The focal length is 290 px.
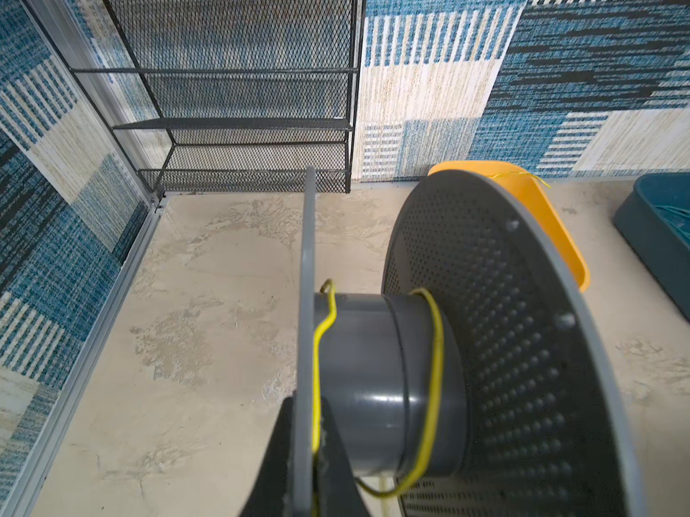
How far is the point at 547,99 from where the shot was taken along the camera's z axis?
518mm

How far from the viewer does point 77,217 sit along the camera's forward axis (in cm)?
40.3

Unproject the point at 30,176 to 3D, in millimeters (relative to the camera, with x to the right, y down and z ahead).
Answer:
(-417, -101, 330)

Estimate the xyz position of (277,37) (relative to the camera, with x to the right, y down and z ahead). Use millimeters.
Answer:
(-101, -304, 407)

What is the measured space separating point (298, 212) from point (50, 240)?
1.223 feet

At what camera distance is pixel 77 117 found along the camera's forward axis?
401 millimetres

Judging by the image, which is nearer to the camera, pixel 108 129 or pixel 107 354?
pixel 107 354

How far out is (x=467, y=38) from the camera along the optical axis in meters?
0.439

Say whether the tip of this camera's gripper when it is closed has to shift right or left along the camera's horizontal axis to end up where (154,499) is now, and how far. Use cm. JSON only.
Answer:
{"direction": "left", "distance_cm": 18.6}

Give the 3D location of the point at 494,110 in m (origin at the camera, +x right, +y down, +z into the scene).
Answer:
(0.250, -0.237, 0.525)

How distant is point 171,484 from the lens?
295mm

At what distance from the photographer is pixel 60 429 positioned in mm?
330

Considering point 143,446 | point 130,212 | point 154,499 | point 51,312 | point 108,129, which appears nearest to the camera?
point 154,499

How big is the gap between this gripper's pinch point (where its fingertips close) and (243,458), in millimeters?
287

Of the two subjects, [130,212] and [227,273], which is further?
[130,212]

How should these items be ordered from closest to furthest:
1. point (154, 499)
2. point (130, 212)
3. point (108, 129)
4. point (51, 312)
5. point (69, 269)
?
point (154, 499), point (51, 312), point (69, 269), point (108, 129), point (130, 212)

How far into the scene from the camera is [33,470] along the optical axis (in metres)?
0.312

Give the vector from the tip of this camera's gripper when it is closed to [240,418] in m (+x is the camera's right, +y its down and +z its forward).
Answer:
(-0.112, 0.129, 0.240)

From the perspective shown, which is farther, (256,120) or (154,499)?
(256,120)

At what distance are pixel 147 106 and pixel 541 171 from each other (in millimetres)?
742

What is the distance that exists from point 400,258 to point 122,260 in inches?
22.12

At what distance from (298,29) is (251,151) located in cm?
19.9

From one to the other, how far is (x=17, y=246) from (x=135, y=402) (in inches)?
9.37

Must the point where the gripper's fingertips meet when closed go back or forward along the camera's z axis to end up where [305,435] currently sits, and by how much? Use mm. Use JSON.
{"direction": "back", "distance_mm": 30}

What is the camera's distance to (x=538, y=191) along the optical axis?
47.8 cm

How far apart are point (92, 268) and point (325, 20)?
0.514 metres

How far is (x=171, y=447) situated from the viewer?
0.312 m
